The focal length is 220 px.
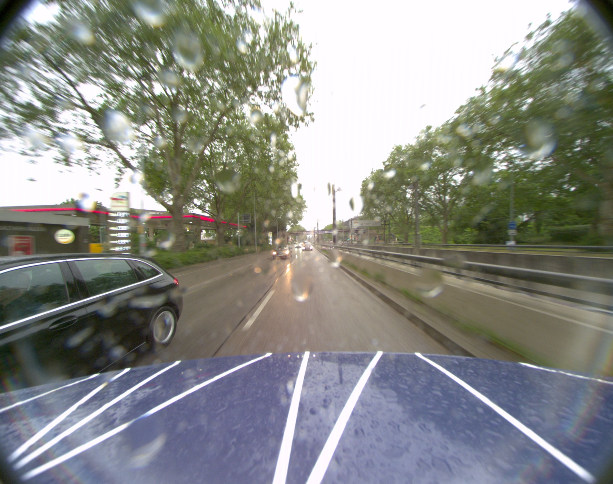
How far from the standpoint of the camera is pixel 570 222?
37.9 meters

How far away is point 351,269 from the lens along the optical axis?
10.8 meters

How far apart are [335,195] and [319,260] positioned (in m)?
6.38

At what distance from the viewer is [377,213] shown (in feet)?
216

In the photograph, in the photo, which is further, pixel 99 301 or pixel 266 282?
pixel 266 282

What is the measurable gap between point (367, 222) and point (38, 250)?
191ft

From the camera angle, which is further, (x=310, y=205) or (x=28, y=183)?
(x=310, y=205)

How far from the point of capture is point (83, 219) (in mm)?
20524

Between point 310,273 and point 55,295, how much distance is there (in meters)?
9.63

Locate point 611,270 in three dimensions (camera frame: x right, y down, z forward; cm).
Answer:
(1011, 88, 716)

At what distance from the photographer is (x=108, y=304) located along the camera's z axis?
8.51 ft

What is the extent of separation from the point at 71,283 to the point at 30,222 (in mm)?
23902

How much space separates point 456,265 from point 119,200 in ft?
67.3

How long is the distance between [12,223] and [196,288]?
1965 centimetres

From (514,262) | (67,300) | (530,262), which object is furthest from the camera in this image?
(514,262)

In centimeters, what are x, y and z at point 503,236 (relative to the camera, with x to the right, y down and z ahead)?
(3816, -148, 4198)

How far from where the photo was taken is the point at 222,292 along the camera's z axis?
7.78 meters

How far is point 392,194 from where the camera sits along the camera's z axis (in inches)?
1725

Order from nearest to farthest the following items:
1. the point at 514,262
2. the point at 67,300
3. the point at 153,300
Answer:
the point at 67,300, the point at 153,300, the point at 514,262

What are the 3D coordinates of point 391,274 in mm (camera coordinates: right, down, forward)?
(2372, 859, 6057)

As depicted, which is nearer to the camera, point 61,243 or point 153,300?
point 153,300

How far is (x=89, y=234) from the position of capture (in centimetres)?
2102

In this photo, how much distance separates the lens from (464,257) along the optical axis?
45.8 feet
